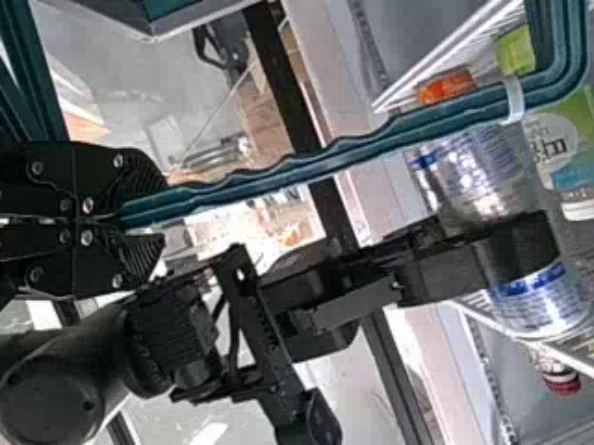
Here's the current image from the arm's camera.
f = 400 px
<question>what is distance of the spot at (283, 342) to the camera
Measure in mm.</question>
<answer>271 mm</answer>
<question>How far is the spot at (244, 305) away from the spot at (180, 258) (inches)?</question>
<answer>17.0 in</answer>
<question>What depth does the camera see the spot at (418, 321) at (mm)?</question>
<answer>607 mm</answer>
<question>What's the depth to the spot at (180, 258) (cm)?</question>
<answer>67.1 cm</answer>
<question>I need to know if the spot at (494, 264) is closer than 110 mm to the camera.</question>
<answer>nope</answer>
